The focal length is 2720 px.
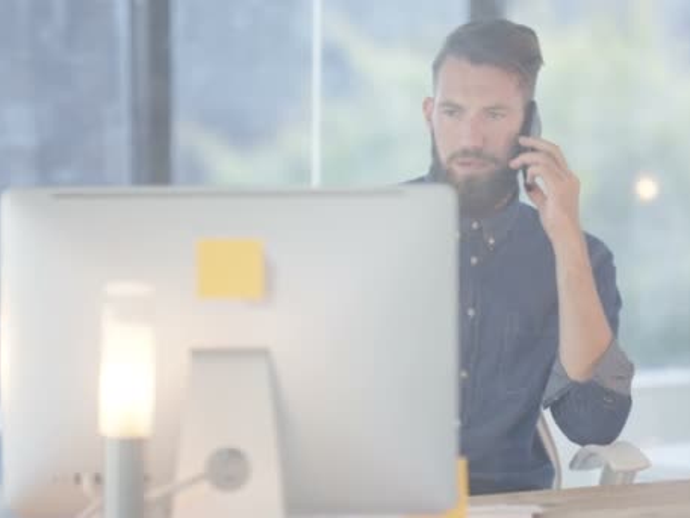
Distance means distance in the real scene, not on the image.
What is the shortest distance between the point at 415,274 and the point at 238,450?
0.31 meters

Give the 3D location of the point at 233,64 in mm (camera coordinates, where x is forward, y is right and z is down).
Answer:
(8866, -362, -633)

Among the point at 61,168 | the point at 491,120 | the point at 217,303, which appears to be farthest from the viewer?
the point at 61,168

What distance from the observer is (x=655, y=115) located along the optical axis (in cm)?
1032

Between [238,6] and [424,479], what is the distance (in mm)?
5573

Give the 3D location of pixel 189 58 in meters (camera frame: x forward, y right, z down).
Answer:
(8.75, -0.50, -0.64)

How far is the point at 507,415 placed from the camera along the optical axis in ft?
22.4

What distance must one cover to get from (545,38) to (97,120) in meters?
1.96

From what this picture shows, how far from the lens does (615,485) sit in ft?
17.2

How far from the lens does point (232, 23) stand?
8.85 m

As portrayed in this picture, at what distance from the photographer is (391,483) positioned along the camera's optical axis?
135 inches

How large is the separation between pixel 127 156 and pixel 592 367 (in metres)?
2.43

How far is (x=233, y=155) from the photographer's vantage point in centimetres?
894

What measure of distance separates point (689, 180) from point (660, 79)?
46 centimetres

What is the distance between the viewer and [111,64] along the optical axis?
8.62 metres

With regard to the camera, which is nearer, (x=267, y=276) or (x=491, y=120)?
(x=267, y=276)

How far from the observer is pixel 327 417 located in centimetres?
340

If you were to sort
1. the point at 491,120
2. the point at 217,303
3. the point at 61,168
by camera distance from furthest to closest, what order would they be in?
the point at 61,168, the point at 491,120, the point at 217,303

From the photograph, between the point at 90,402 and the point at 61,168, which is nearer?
the point at 90,402

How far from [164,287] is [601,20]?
6829 millimetres

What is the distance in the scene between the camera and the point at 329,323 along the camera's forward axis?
3.37m

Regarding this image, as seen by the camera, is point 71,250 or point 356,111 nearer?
point 71,250

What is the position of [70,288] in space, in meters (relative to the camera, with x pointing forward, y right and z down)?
(3.42, -0.34, 0.04)
